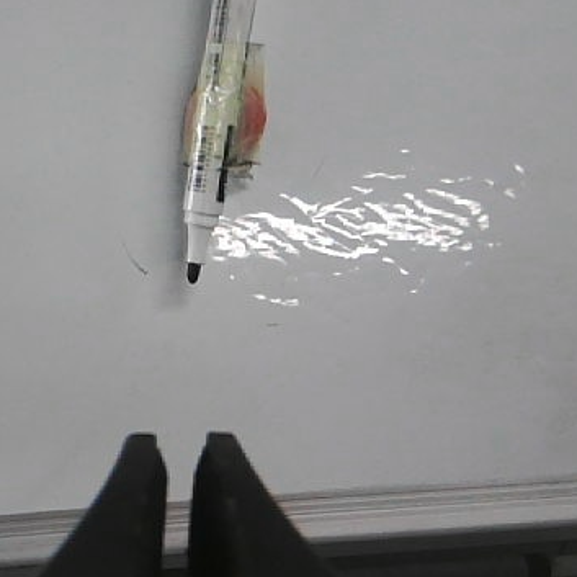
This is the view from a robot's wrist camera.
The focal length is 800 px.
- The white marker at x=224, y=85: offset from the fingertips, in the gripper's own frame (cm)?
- The hand-frame displacement from the fingertips to the white marker at x=224, y=85 is 1.8 cm to the right, 3.1 cm up and 18.8 cm forward.
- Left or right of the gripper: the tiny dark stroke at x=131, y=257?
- I'd say left.
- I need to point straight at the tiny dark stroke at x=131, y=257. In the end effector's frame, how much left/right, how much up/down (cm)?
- You'd move 1.6 cm to the left and 3.4 cm down.
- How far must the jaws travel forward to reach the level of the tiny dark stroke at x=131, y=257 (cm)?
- 19.1 cm in the pointing direction.
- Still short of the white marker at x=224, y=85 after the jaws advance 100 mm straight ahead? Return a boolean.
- True
